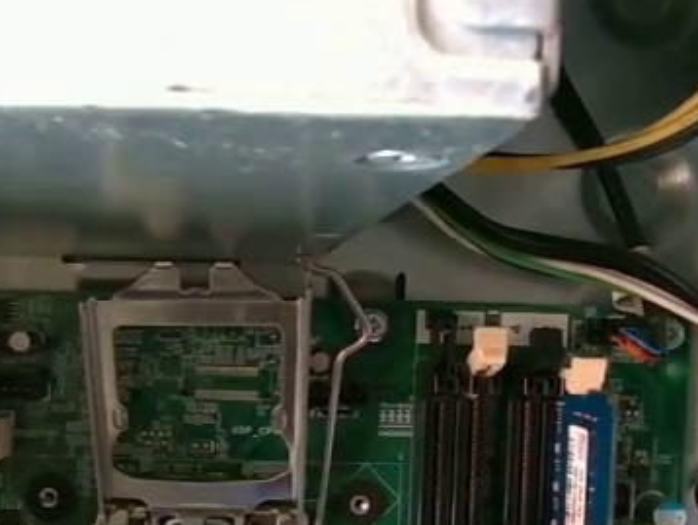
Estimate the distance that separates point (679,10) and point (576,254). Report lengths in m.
0.073 meters
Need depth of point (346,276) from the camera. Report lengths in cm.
19.8 centimeters
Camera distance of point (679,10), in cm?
21.5 centimeters
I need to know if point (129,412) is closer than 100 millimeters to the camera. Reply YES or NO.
NO
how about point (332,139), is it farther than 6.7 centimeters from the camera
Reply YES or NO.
NO
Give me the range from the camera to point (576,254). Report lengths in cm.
19.1 centimeters
